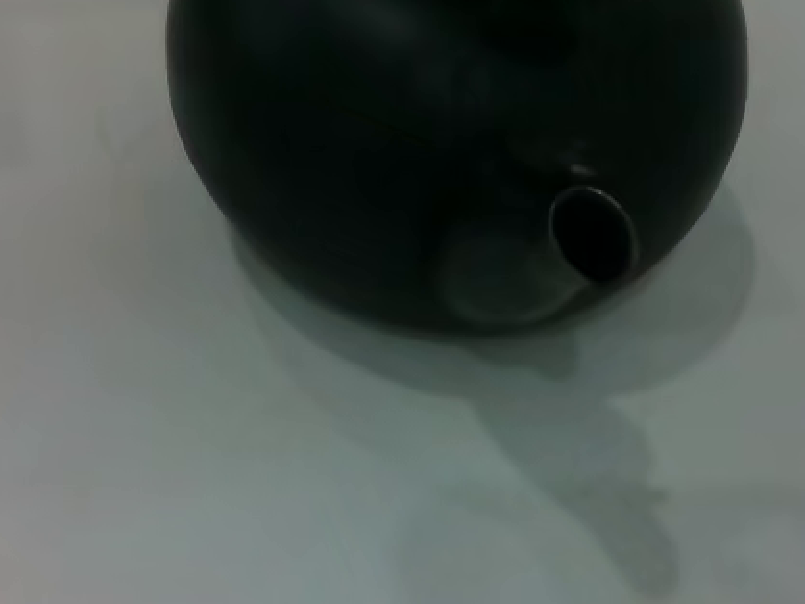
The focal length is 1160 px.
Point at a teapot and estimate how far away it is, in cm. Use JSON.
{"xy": [460, 156], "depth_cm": 21.1}
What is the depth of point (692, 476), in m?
0.264
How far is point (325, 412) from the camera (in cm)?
26.1
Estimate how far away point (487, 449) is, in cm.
26.1
